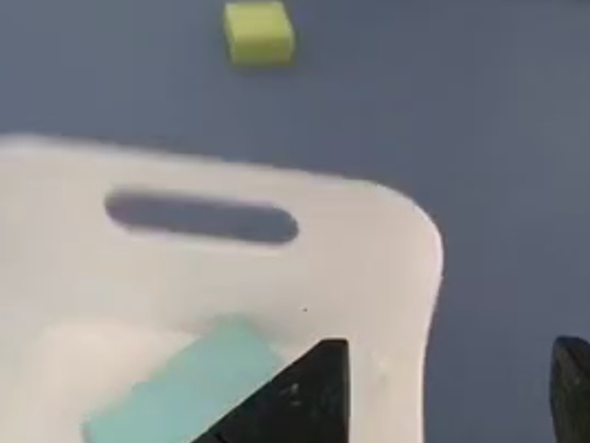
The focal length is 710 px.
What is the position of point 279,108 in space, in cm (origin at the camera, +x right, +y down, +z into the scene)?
(-0.6, -5.3, 34.3)

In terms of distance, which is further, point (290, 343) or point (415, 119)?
point (415, 119)

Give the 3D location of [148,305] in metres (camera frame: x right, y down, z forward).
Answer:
(-0.049, 0.029, 0.249)

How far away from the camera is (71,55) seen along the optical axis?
355 mm

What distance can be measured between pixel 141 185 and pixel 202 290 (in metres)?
0.047

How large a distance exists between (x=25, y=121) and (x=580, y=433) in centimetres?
29.0

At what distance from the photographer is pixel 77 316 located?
25.3 cm

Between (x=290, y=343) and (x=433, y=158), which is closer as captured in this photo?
(x=290, y=343)

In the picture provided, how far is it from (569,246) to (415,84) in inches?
4.63

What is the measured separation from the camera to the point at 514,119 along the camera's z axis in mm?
350

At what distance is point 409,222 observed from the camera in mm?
201

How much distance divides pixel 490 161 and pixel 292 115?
9.6 centimetres

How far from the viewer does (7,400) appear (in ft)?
0.784

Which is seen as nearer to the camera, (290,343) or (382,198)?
(382,198)

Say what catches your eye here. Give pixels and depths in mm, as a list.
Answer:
- yellow-green cube (259,33): 356 mm

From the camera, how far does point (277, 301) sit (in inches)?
9.47

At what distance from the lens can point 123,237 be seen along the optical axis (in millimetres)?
226

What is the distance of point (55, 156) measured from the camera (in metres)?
0.206
